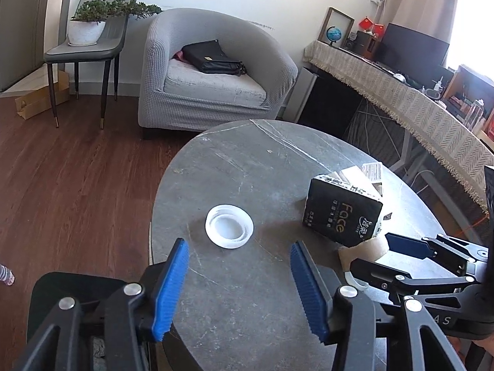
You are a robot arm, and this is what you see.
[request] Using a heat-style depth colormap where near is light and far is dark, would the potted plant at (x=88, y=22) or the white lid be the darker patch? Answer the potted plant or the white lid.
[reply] the potted plant
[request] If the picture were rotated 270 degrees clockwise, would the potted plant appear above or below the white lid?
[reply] below
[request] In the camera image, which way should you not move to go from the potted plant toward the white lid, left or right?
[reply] left
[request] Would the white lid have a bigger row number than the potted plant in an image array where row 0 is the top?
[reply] yes
